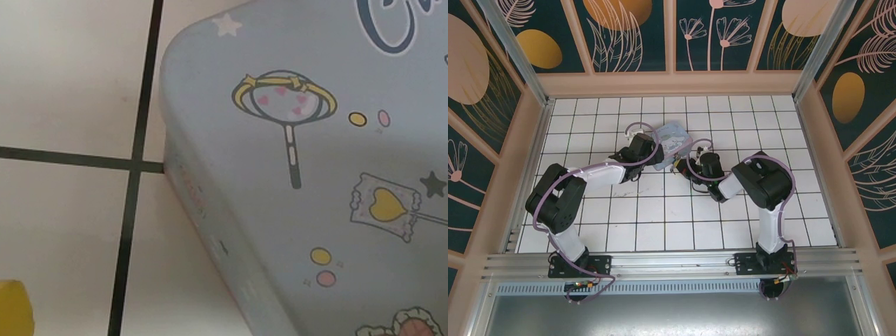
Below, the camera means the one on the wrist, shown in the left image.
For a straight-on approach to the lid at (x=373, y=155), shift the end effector 24 mm right and 24 mm up.
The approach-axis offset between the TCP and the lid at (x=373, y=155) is 18 mm.
